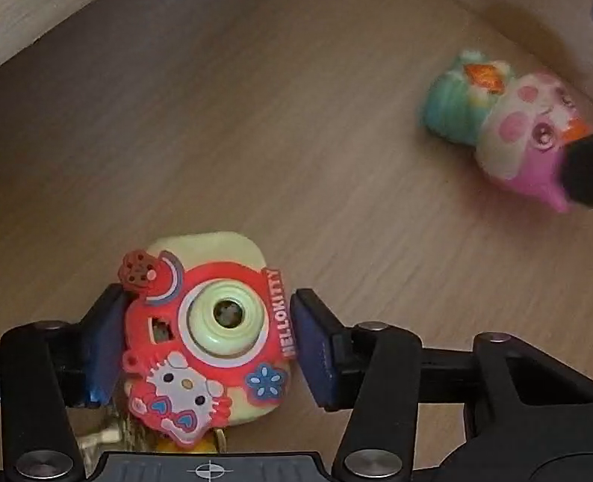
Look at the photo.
Which is farther from the spot the photo was taken from, point 221,315 or point 66,93?
point 66,93
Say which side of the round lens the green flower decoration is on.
The flower is blue, not green, and it is to the lower right of the lens.
From point 66,93, how far is point 498,234 (centimetres)?
about 18cm
Please compute the straight-line distance between point 148,457 and the spot at 505,130. Answer in centimetres.
about 17cm
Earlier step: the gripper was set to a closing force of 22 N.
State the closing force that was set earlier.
22 N
What is the distance between the camera and the spot at 505,130 (centimetres)?
about 19cm
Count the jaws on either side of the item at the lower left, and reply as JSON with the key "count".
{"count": 2}
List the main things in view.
Hello Kitty toy camera, pink and teal toy, black gripper, wooden surface
